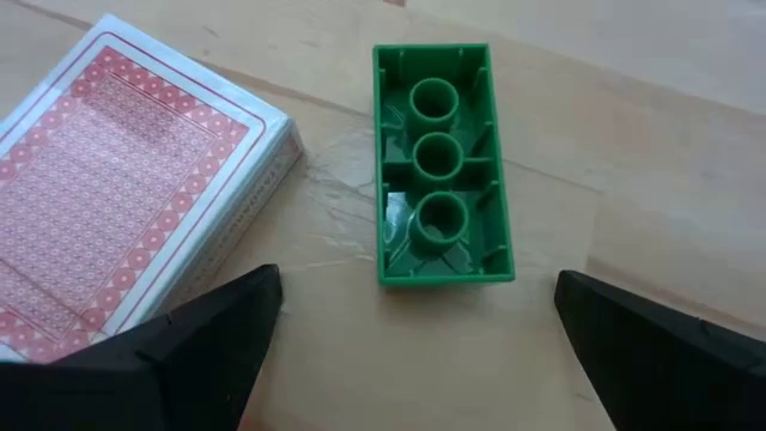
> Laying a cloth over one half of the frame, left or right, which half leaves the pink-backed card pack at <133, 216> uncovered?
right
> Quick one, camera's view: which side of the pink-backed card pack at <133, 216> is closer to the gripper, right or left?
right
